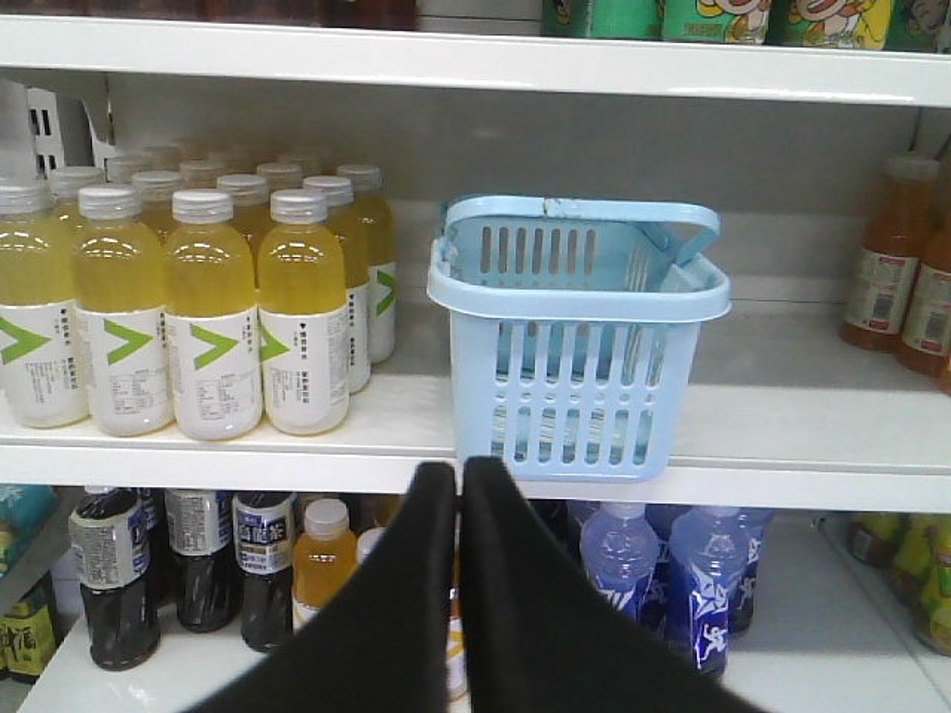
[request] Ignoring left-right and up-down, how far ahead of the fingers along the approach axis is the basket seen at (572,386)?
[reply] The axial distance from the jaws to the basket seen at (572,386) is 33.4 cm.
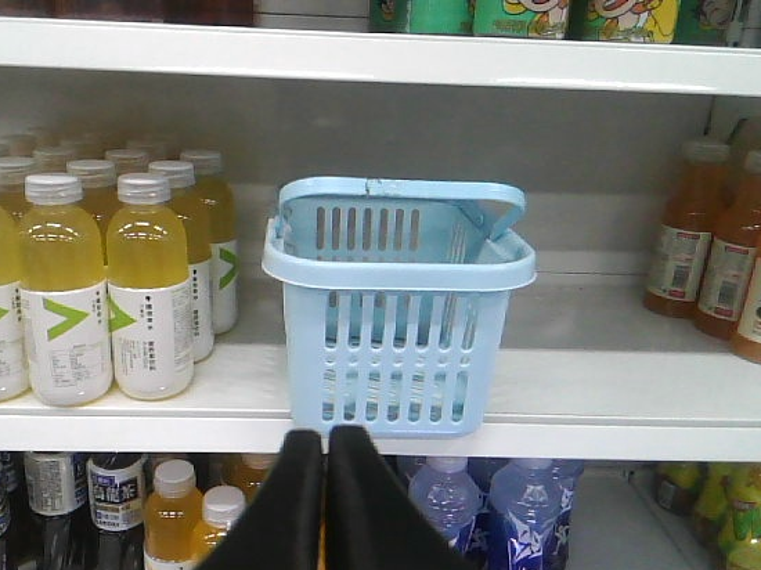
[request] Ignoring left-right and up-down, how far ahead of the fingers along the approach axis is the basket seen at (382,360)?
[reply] The axial distance from the jaws to the basket seen at (382,360) is 34.7 cm.
